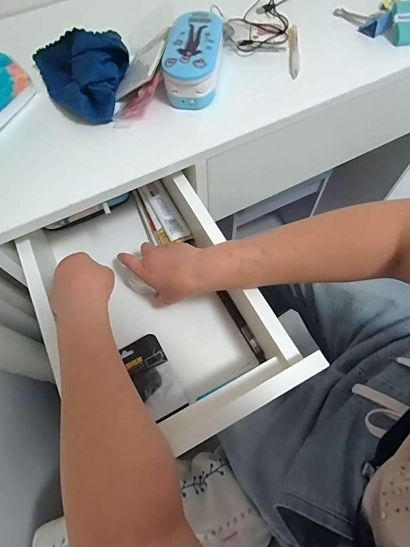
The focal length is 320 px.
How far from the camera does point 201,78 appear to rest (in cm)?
43.1

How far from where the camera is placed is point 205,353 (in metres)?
0.444

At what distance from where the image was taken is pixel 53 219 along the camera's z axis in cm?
41.0

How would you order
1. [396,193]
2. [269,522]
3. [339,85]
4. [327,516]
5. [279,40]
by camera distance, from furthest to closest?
[396,193]
[339,85]
[279,40]
[269,522]
[327,516]

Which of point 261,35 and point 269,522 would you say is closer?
point 269,522

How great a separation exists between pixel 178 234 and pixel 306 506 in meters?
0.383

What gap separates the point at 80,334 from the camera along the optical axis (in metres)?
0.301

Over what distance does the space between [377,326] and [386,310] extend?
0.091 ft

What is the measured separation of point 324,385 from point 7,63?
0.627 meters

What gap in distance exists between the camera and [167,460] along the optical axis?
10.30 inches

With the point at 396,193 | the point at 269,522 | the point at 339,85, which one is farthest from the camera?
the point at 396,193

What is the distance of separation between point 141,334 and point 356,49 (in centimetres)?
97.4

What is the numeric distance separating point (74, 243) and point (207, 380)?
0.318 metres

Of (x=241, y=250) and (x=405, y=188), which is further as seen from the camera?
(x=405, y=188)

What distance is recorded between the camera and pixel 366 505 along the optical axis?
0.244 metres

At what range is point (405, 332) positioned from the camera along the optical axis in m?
0.446

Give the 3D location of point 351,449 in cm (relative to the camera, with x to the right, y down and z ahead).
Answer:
(16.3, 19.6, 35.1)

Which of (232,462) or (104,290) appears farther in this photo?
(232,462)

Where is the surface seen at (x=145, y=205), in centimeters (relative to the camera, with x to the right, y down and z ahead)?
(-10.2, -11.6, 53.7)

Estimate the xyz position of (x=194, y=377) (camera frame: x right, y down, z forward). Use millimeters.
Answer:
(-14, 141, 425)

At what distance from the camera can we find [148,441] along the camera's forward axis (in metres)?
0.257

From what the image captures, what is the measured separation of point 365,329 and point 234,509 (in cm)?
31.6

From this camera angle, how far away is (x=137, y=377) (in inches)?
16.19
